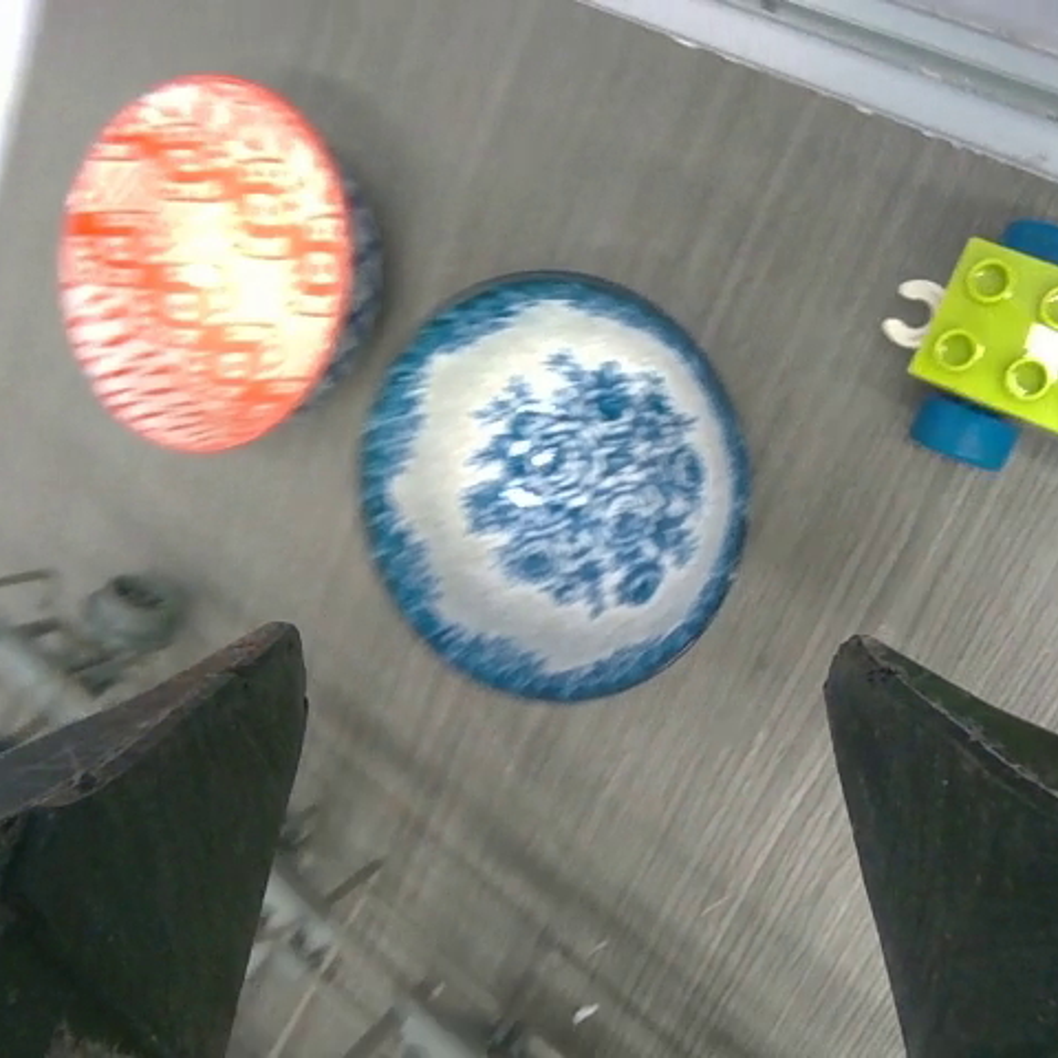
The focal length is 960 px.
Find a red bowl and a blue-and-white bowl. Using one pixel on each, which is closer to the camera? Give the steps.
Red bowl: at (208, 258), depth ≈ 35.0 cm
Blue-and-white bowl: at (556, 483), depth ≈ 31.2 cm
Compare the depths: 31.2 < 35.0
Closer: blue-and-white bowl
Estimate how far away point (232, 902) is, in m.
0.118
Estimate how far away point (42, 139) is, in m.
0.407
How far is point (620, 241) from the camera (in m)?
0.307
